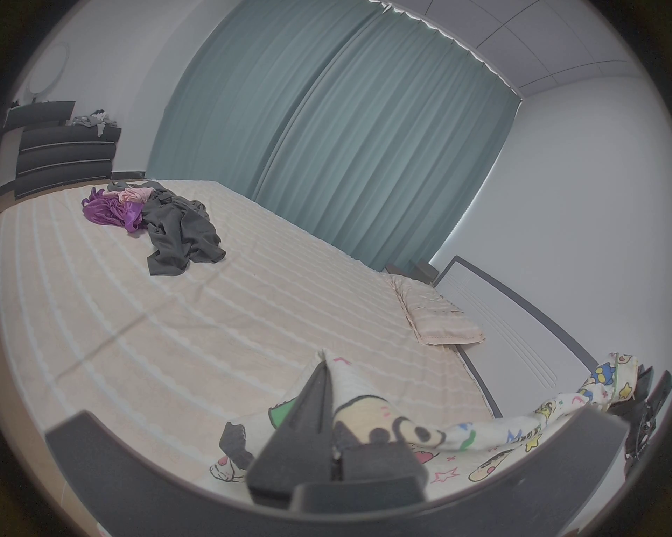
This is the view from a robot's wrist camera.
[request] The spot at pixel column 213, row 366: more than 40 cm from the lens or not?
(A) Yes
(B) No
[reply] (B)
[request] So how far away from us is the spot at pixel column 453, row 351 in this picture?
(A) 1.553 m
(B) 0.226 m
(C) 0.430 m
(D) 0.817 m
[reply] (D)
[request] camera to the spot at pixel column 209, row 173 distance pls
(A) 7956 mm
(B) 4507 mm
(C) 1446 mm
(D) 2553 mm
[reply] (C)
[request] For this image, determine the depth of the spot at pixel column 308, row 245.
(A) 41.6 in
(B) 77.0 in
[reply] (A)
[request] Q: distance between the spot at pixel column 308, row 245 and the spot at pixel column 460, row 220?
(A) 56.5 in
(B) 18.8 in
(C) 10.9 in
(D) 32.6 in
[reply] (A)
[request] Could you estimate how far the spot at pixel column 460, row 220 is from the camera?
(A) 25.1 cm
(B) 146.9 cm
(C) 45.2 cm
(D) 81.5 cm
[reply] (B)
